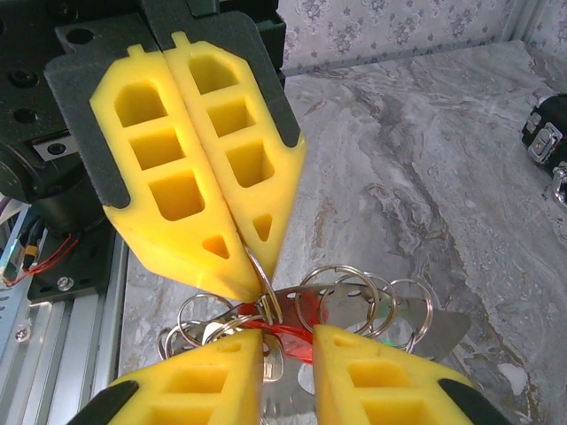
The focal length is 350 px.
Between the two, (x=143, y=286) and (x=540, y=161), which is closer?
(x=143, y=286)

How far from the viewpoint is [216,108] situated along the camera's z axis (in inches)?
3.32

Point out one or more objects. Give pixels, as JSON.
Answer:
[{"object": "keyring", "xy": [354, 297]}]

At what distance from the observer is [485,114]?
48.7cm

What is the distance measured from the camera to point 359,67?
24.03 inches

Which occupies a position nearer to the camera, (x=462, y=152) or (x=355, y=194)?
(x=355, y=194)

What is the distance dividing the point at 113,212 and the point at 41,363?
290 millimetres

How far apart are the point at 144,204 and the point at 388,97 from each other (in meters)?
0.53

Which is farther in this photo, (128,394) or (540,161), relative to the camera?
(540,161)

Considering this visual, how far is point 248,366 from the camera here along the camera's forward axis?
7.0cm

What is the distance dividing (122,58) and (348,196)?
1.084 ft

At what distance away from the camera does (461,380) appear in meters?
0.06

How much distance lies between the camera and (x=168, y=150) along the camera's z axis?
84mm

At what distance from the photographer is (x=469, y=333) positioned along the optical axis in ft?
0.91

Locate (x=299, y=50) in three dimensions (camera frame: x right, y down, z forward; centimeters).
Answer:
(2.7, -29.5, 62.4)

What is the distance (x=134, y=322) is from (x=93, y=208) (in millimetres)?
129

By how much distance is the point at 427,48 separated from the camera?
2.221 feet

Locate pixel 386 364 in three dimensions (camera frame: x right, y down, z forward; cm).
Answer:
(2.1, 3.1, 7.1)
